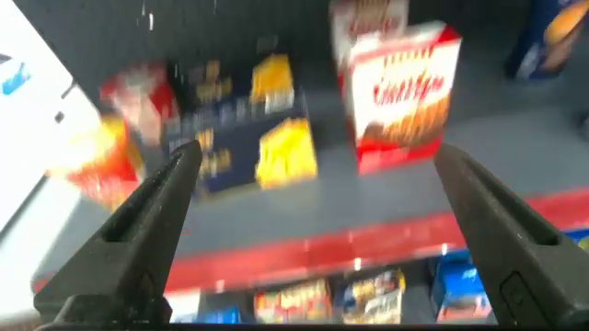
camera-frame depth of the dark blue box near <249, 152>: 33.8 centimetres
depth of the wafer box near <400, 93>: 29.4 centimetres
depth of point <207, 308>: 64.6 centimetres
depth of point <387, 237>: 31.4 centimetres
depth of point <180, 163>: 10.0 centimetres
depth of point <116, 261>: 6.8 centimetres
